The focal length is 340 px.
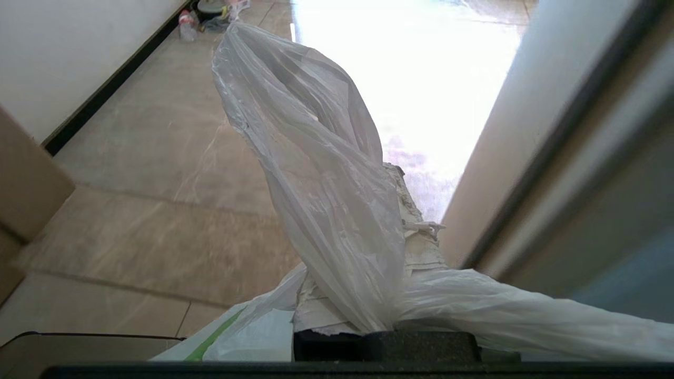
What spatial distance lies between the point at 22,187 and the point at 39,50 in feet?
1.402

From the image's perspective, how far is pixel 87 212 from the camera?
90.1cm

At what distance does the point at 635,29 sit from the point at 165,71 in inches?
56.04

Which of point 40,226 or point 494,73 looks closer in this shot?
point 40,226

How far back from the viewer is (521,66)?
0.427 metres

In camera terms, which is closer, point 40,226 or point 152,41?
point 40,226

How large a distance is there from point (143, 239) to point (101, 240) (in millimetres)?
104

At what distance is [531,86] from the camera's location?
1.277 feet

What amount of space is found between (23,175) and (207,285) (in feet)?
1.682

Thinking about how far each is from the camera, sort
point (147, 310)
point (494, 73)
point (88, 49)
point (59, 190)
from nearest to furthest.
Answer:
point (147, 310), point (59, 190), point (88, 49), point (494, 73)

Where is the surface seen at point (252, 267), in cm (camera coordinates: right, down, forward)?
(-20.4, 18.3, 81.3)

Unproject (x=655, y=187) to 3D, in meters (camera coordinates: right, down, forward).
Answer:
(0.247, -0.002, 0.262)

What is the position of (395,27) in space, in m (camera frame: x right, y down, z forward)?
(0.258, -0.741, 1.536)

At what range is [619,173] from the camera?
264 mm

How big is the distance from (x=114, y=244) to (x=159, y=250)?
120 mm

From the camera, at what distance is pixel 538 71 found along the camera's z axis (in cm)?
37.6

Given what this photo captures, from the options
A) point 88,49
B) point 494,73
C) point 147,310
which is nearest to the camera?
point 147,310

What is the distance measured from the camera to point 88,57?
3.642 feet

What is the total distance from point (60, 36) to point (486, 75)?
1438 millimetres

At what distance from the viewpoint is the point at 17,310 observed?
0.742m

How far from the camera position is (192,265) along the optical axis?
81.5 cm

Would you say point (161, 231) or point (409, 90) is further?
point (409, 90)

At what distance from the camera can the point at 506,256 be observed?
0.418 m
